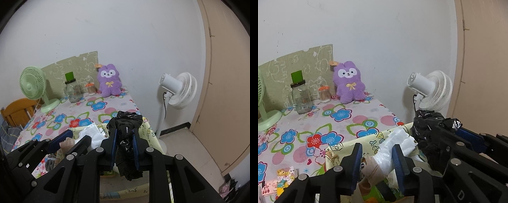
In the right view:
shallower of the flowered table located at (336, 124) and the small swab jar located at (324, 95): the flowered table
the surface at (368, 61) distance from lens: 651 mm
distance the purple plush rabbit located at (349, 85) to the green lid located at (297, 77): 240 mm
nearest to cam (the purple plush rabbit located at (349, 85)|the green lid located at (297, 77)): the green lid
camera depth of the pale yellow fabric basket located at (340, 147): 158 mm
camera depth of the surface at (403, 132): 126 mm
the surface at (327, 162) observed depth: 128 mm
